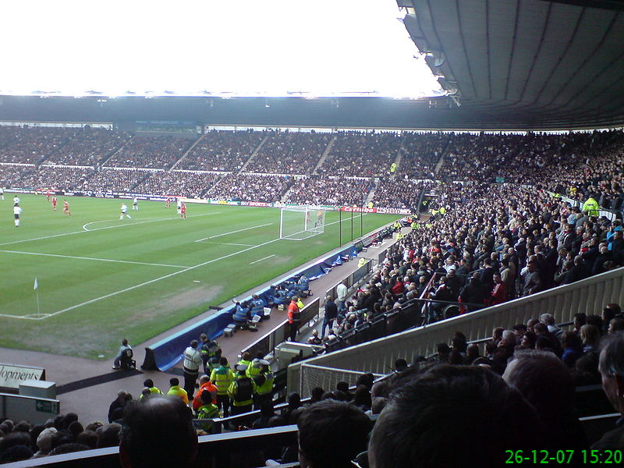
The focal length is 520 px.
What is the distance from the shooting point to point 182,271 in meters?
23.9

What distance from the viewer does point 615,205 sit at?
17047 millimetres

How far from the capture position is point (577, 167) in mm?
40375

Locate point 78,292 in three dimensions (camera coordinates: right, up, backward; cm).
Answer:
(-877, -221, -1959)

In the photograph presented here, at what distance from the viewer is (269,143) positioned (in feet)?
251

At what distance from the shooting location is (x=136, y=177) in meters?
70.9

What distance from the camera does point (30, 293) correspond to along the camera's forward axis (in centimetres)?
1916

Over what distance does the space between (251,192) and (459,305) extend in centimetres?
5488

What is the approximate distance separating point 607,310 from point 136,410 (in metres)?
6.50

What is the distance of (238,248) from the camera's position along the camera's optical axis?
1203 inches

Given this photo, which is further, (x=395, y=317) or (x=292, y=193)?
(x=292, y=193)

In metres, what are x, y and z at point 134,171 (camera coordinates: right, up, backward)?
(-24.70, 8.63, -72.69)

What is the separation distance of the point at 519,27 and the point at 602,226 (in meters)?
7.78

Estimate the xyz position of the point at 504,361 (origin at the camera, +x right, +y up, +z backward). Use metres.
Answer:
(2.07, -1.37, -5.63)

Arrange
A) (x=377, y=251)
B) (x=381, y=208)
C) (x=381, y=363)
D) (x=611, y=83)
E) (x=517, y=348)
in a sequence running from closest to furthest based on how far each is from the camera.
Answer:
1. (x=517, y=348)
2. (x=381, y=363)
3. (x=611, y=83)
4. (x=377, y=251)
5. (x=381, y=208)

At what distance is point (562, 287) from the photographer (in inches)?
372

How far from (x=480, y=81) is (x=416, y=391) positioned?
97.0 feet

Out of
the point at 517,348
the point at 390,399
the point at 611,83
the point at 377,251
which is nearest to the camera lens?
the point at 390,399

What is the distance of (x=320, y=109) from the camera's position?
66.7 meters

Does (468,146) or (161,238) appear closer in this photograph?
(161,238)

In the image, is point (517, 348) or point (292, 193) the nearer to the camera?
point (517, 348)

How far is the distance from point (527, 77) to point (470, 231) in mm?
10329

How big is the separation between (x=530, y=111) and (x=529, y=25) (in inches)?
1047
